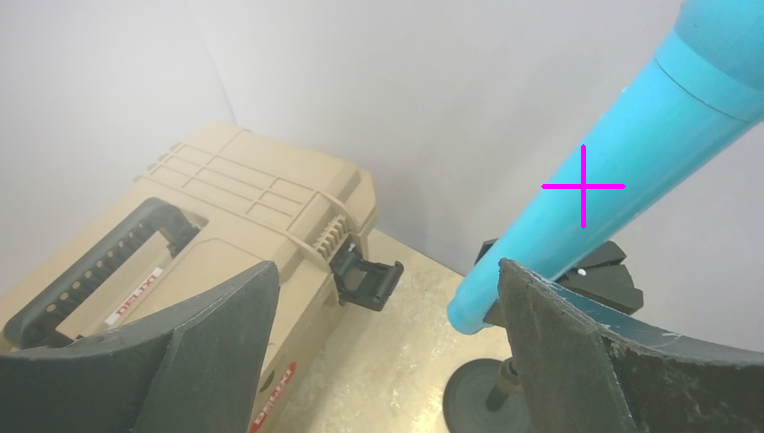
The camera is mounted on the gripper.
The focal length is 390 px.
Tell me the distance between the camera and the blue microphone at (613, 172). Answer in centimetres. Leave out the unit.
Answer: 12.5
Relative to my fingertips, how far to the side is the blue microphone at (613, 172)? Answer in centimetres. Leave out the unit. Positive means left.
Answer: -7.4
